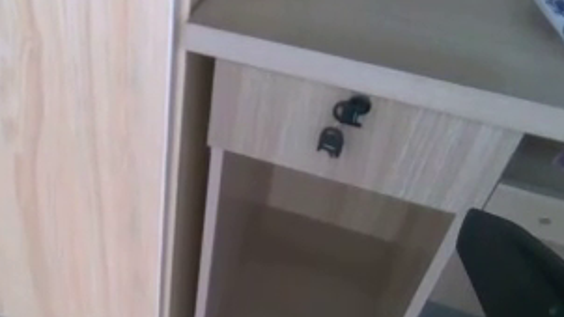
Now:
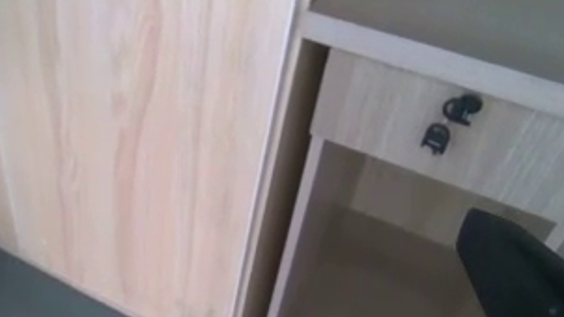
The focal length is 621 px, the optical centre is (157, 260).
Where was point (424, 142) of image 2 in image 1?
[320, 146]
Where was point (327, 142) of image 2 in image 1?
[227, 152]
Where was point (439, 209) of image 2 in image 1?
[352, 201]
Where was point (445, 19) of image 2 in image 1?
[326, 21]
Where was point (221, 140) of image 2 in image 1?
[120, 159]
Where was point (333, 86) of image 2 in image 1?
[224, 96]
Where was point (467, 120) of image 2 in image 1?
[358, 122]
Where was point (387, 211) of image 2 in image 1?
[304, 205]
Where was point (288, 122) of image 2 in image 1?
[185, 135]
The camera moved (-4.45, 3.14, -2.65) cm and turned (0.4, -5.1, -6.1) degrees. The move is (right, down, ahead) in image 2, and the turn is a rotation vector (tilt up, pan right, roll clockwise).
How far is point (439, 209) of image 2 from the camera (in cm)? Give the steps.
Same point in image 1: (352, 201)
Lens distortion: small
Without the rotation = (352, 201) rotated by (-0.4, 5.1, 6.1) degrees = (420, 228)
Shift in x = 420 − 439 = -19 px
Pixels from centre = 420 − 157 = 263 px
Depth = (focal length × move right − pixels from centre × move ahead) / shift = (621 × (-4.45) − 263 × (-2.65)) / (-19) = (-2763.45 − (-696.95)) / (-19) = -2066.5 / (-19) = 108.8 cm
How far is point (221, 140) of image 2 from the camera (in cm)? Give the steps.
Same point in image 1: (120, 159)
Lens distortion: small
Without the rotation = (120, 159) rotated by (-0.4, 5.1, 6.1) degrees = (186, 163)
Shift in x = 186 − 221 = -35 px
Pixels from centre = 186 − 157 = 29 px
Depth = (focal length × move right − pixels from centre × move ahead) / shift = (621 × (-4.45) − 29 × (-2.65)) / (-35) = (-2763.45 − (-76.85)) / (-35) = -2686.6 / (-35) = 76.8 cm
